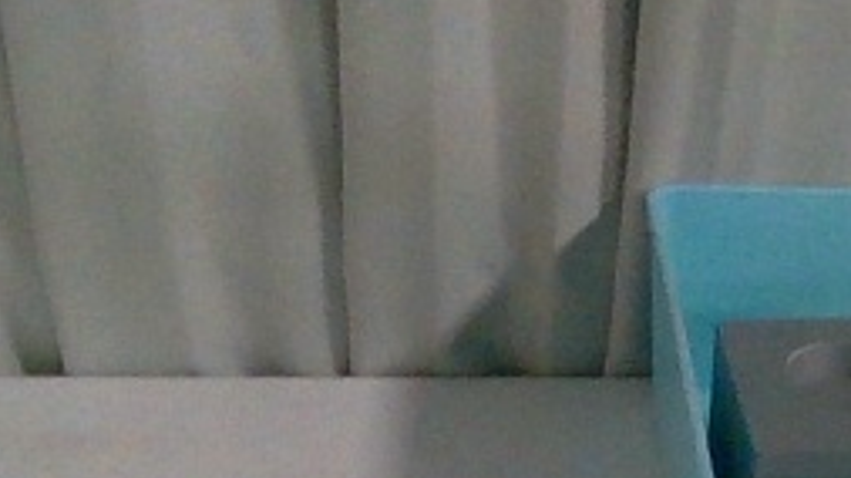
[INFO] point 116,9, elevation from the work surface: 18 cm.
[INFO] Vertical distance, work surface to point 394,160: 12 cm.
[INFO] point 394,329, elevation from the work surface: 3 cm.
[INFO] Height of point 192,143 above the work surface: 12 cm.
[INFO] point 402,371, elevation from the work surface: 0 cm.
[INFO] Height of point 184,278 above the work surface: 5 cm.
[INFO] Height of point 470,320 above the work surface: 3 cm.
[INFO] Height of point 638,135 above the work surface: 13 cm.
